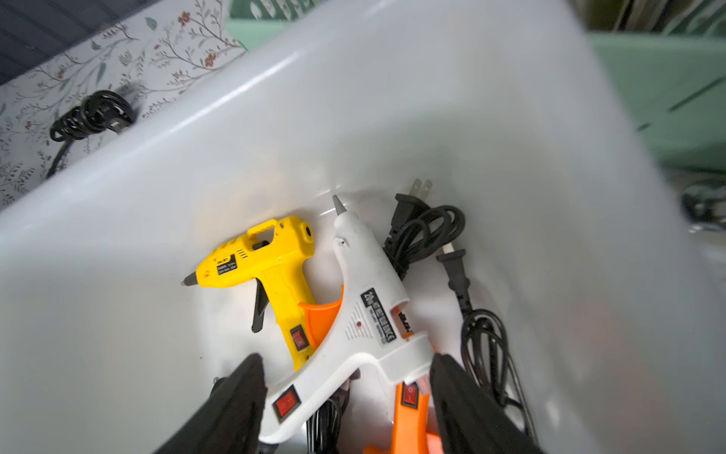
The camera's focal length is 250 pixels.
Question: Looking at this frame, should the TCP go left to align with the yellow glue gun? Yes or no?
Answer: Yes.

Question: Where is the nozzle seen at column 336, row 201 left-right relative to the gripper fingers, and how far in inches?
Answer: Left by 0.5 in.

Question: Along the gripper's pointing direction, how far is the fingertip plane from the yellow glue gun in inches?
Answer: 4.2 in.

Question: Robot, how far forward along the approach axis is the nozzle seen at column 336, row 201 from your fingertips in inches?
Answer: 4.9 in.

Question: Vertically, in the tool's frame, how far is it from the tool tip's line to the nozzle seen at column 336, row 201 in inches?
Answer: Up by 0.5 in.

